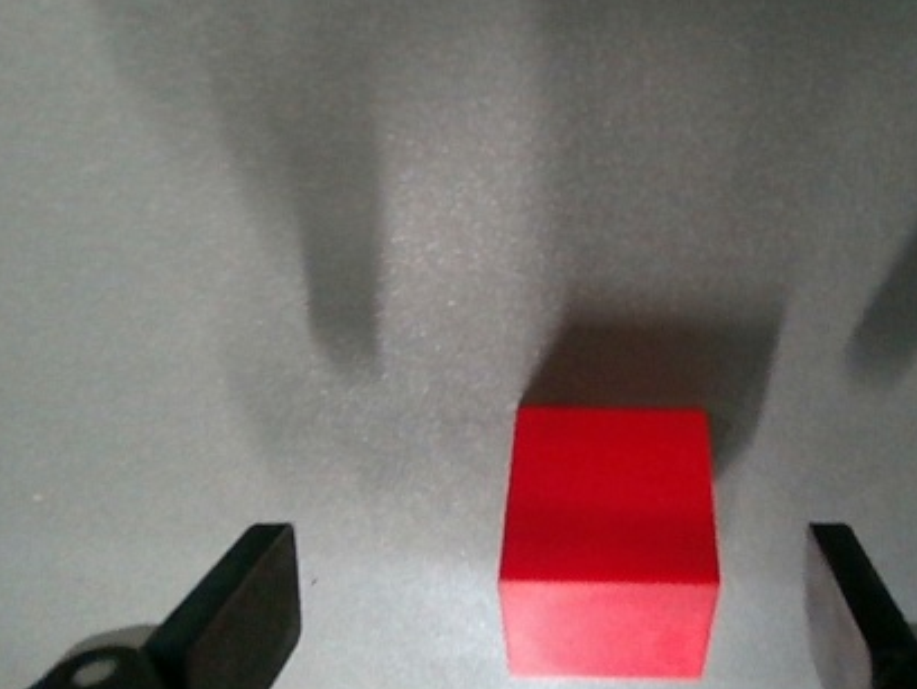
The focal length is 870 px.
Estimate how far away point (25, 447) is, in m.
0.184
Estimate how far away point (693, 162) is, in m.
0.130
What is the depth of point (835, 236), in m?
0.138
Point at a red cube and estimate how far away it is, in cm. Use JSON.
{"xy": [608, 555], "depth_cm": 14.1}
